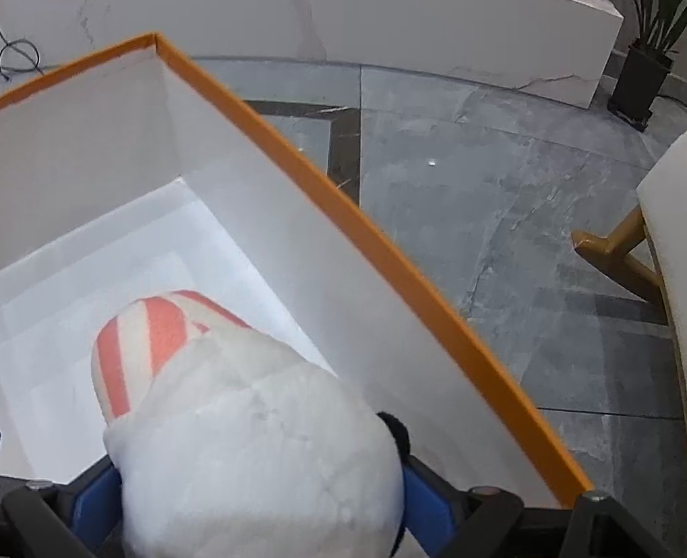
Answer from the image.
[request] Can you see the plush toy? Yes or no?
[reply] Yes.
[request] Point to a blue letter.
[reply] Not in view.
